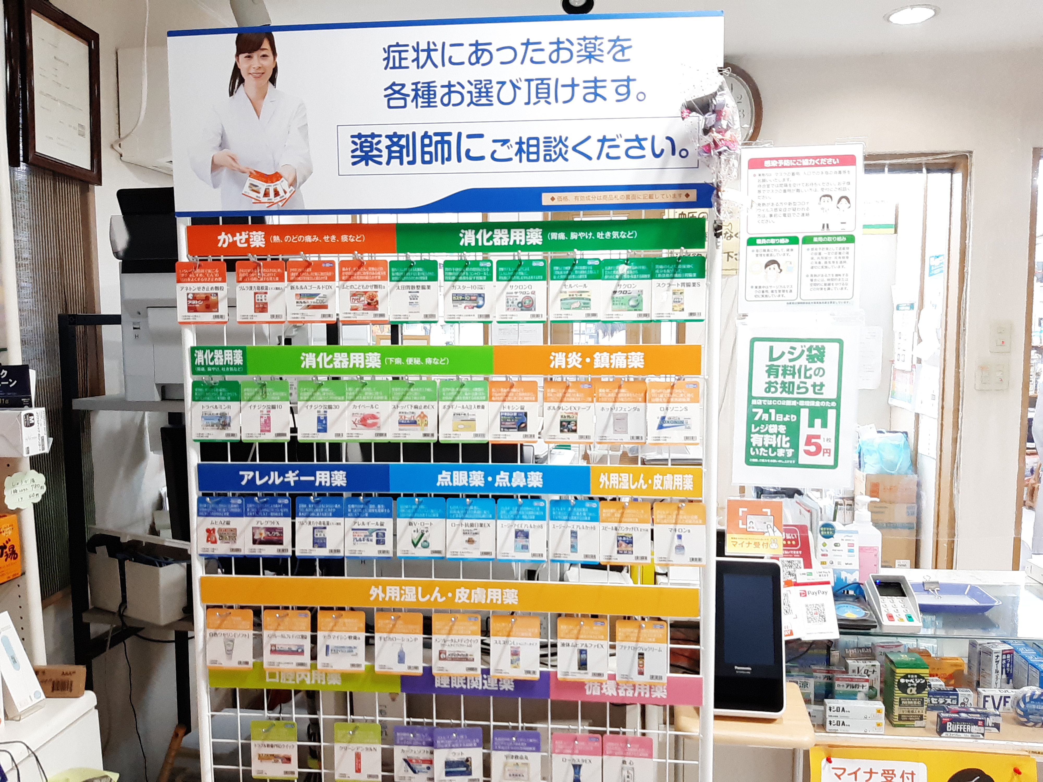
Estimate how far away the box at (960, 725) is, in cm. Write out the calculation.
Opposite edges: (936, 723), (984, 727)
Physical span ≈ 9.1 cm
Span in the image = √((984 − 936)² + (727 − 723)²) = 48 px
Focal length ≈ 780 px
Depth = focal length × physical span ÷ span in the image = 780 × 9.1 ÷ 48 = 147.9 cm
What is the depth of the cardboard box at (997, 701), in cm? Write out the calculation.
Opposite edges: (976, 699), (1011, 700)
Physical span ≈ 7.0 cm
Span in the image = √((1011 − 976)² + (700 − 699)²) = 35 px
Depth = focal length × physical span ÷ span in the image = 780 × 7.0 ÷ 35 = 156.0 cm
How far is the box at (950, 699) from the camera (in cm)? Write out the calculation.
Opposite edges: (927, 700), (973, 696)
Physical span ≈ 9.3 cm
Span in the image = √((973 − 927)² + (700 − 696)²) = 46 px
Depth = focal length × physical span ÷ span in the image = 780 × 9.3 ÷ 46 = 157.7 cm
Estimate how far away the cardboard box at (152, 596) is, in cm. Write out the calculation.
Opposite edges: (155, 566), (155, 624)
Physical span ≈ 13.7 cm
Span in the image = 624 − 566 = 58 px
Depth = focal length × physical span ÷ span in the image = 780 × 13.7 ÷ 58 = 184.2 cm
